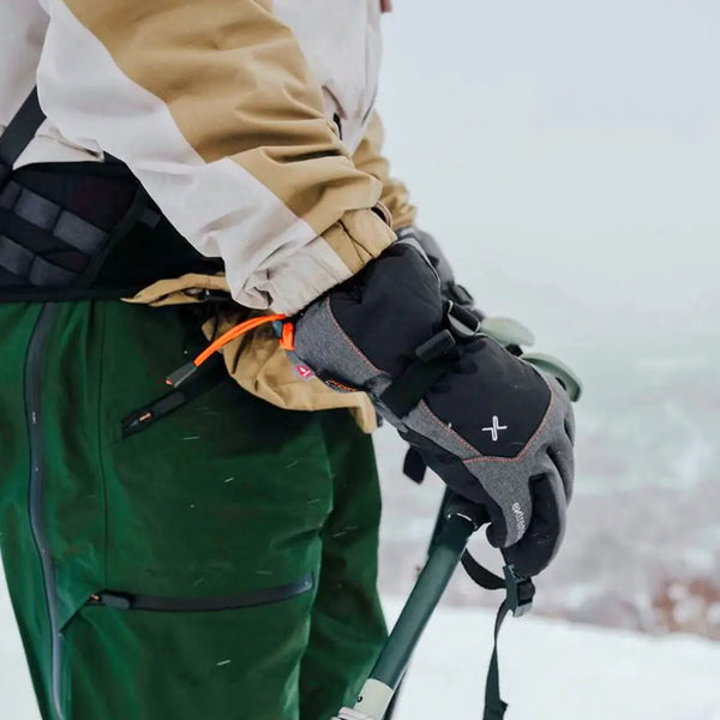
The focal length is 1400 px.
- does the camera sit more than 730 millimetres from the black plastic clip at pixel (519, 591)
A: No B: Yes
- B: Yes
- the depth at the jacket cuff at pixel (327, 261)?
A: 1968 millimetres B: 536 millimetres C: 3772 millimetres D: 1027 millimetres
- D: 1027 millimetres
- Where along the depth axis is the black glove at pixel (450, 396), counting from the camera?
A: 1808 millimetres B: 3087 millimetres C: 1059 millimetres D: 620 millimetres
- C: 1059 millimetres
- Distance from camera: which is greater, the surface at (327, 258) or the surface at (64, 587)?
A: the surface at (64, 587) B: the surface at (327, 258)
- A: the surface at (64, 587)
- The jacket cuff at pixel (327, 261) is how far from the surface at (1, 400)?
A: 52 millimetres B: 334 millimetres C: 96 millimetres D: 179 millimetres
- B: 334 millimetres
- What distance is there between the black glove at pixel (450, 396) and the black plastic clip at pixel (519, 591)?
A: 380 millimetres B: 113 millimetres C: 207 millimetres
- C: 207 millimetres
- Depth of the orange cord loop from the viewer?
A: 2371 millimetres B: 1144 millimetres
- B: 1144 millimetres
